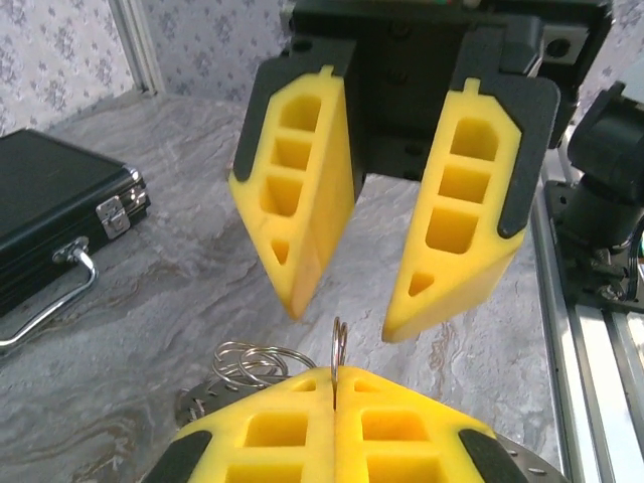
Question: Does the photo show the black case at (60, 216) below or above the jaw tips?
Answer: above

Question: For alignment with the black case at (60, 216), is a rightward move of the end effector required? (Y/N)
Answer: N

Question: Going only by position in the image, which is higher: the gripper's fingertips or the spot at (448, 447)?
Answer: the gripper's fingertips

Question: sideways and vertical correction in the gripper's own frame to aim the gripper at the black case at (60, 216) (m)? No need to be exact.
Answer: left by 0.25 metres and down by 0.06 metres

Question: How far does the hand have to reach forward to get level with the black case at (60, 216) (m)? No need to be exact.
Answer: 0.26 metres

